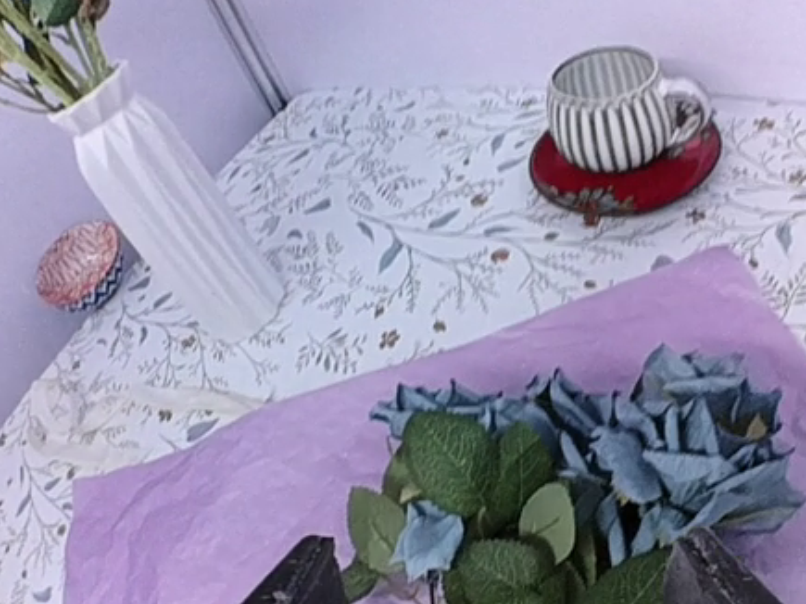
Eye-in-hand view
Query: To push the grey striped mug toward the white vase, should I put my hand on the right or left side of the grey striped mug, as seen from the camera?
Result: Right
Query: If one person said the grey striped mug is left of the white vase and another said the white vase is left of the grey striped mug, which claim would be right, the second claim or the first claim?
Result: The second claim
